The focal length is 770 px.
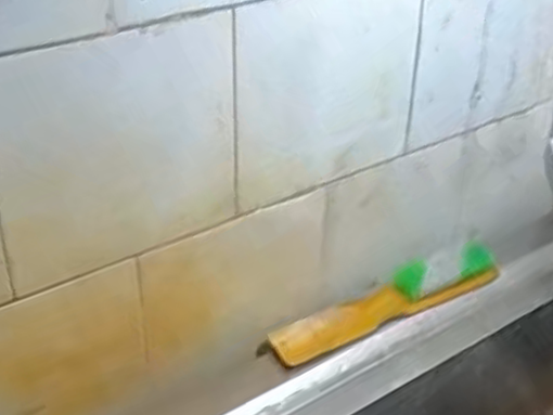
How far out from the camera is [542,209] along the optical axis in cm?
72.6

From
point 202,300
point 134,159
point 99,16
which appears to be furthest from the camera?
point 202,300

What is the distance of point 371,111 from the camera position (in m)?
0.55

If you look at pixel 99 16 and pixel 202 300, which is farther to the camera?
pixel 202 300

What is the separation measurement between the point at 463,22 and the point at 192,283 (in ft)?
0.90

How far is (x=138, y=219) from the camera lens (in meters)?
0.48

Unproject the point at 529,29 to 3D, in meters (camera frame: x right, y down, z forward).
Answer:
(0.203, -0.143, 0.608)

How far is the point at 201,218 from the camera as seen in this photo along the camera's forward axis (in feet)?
1.68

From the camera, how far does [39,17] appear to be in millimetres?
384

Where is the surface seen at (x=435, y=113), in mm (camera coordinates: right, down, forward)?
(124, -74, 594)

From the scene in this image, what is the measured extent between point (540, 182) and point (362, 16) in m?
0.30

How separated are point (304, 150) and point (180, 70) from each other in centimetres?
12.3

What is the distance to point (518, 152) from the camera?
678 mm

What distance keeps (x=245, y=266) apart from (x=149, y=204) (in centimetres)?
10.4

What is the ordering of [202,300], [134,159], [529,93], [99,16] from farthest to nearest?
[529,93] → [202,300] → [134,159] → [99,16]

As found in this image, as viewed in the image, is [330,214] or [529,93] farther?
[529,93]

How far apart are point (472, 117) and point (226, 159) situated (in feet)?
0.77

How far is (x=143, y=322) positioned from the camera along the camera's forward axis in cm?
52.8

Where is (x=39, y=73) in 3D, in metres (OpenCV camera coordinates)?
(-0.123, -0.070, 0.402)

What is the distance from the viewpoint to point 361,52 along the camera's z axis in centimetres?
51.8

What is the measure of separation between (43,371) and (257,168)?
0.618 feet

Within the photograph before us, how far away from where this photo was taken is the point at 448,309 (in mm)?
623
